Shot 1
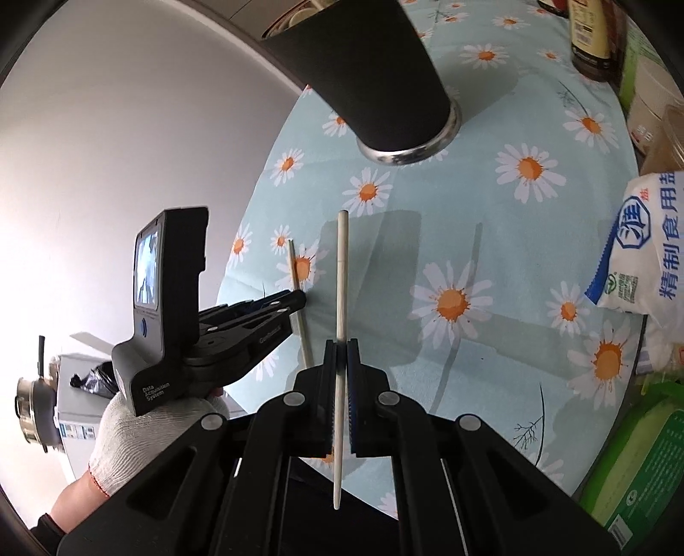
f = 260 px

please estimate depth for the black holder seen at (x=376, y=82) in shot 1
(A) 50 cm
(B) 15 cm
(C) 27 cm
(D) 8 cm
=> B
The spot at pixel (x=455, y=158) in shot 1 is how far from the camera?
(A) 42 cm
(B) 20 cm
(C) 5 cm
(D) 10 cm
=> B
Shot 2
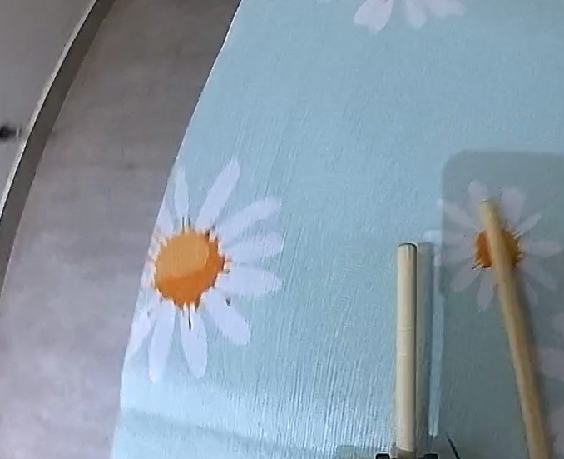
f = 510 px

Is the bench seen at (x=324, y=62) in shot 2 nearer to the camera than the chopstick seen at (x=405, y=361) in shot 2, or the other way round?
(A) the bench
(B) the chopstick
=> B
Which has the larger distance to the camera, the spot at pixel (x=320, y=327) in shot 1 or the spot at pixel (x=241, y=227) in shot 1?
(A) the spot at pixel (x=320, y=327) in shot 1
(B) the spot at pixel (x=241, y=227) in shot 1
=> B
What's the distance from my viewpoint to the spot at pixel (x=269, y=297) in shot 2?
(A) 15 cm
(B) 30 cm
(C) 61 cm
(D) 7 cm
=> A
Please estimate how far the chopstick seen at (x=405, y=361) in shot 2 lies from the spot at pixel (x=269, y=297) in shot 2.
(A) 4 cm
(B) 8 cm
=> A
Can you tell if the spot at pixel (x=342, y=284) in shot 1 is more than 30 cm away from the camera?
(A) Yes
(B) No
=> B
